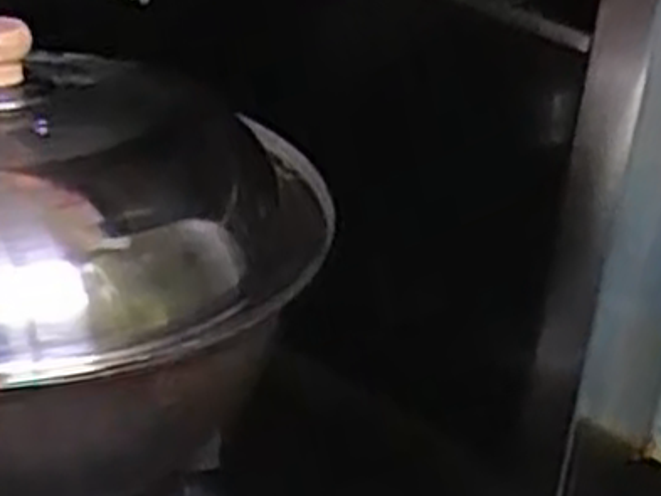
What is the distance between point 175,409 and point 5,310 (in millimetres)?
94

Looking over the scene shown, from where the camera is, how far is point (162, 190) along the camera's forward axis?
2.080ft

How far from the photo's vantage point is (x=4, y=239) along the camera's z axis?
0.58 m

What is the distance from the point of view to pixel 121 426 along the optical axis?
59.1cm

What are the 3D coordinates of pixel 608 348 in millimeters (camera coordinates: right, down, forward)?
(164, 60, 766)

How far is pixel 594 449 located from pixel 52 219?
379 millimetres

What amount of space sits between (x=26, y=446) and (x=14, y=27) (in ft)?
0.68

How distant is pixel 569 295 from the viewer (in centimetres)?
83.0

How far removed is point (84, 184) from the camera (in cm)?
62.5

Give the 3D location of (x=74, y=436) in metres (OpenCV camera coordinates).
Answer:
(-0.116, 0.086, 0.582)

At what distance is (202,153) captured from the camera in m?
0.66

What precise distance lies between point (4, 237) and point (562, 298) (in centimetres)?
38.9

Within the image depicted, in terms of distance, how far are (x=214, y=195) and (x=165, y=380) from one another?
101mm

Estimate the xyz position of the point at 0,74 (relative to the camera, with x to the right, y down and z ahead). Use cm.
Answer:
(-16.5, -8.6, 64.9)

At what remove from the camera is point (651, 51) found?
65.1cm

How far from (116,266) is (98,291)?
15 mm

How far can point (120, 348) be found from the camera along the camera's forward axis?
22.39 inches

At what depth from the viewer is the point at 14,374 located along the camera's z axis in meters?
0.54
